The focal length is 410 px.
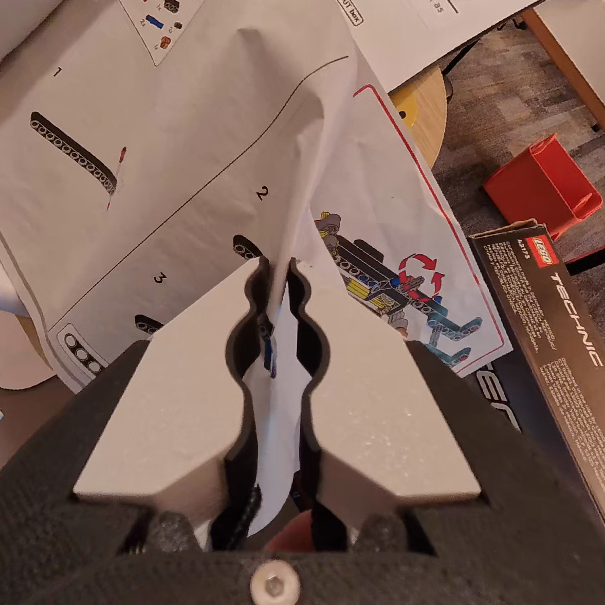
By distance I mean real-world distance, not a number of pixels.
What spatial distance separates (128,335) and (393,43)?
0.167 m

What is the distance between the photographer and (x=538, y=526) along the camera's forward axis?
62 mm

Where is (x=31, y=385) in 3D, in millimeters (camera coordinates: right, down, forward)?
(-228, 69, 331)

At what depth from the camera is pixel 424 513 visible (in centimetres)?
6.3

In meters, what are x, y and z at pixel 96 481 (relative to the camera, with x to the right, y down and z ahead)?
(-0.033, 0.028, 0.063)

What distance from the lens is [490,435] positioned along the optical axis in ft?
0.247

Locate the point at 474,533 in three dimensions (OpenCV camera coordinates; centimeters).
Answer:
(2.4, 3.3, 6.1)

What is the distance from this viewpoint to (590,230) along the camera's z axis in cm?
247.0

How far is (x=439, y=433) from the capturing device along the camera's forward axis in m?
0.075

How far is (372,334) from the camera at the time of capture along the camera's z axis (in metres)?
0.098

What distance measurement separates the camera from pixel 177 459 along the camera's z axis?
6.7 centimetres

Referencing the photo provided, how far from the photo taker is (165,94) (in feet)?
0.557

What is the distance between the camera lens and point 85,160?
0.186 meters
